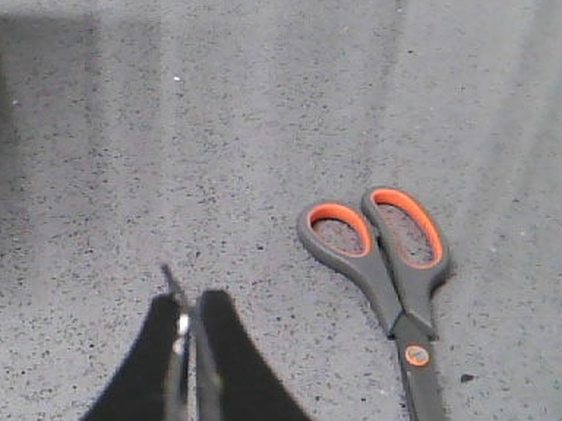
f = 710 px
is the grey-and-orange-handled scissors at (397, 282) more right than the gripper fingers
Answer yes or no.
yes
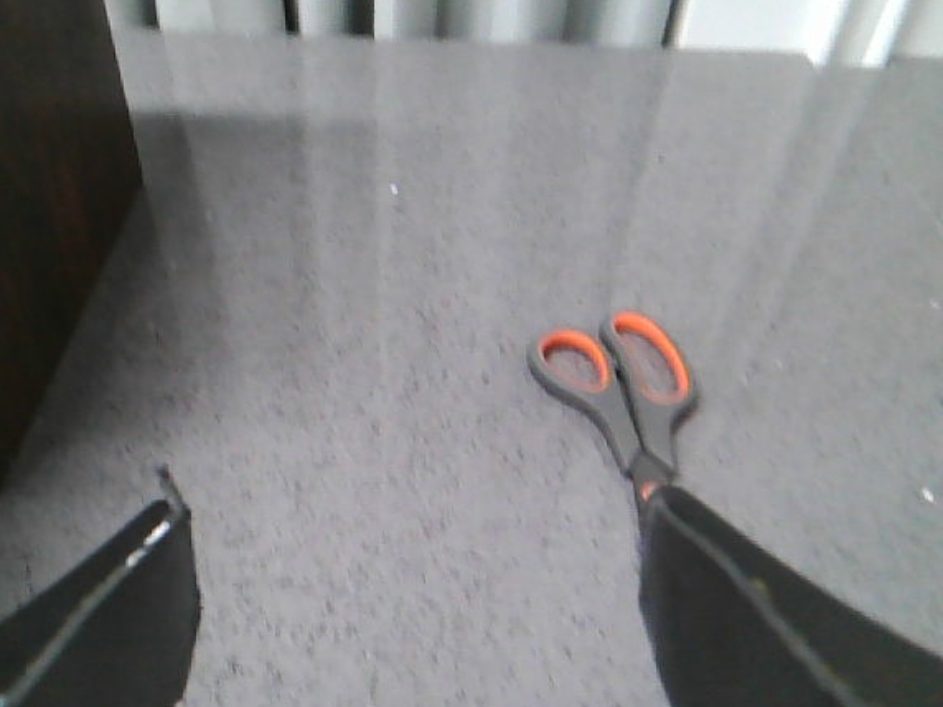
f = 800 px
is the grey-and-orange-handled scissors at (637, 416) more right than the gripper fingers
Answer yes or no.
yes
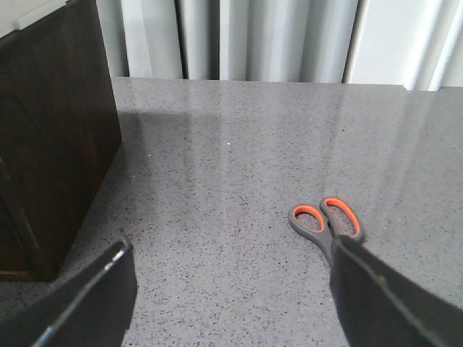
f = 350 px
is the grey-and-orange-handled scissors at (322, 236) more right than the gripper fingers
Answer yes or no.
yes
